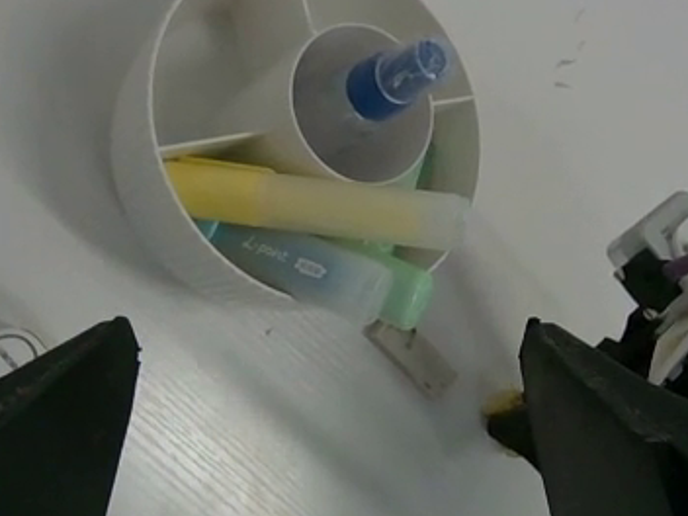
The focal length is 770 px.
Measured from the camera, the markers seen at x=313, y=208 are 10.6 in away.
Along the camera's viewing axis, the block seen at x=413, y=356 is 16.0 in out.
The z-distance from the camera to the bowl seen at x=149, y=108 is 10.3 in.
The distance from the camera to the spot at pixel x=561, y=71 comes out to 19.3 in.
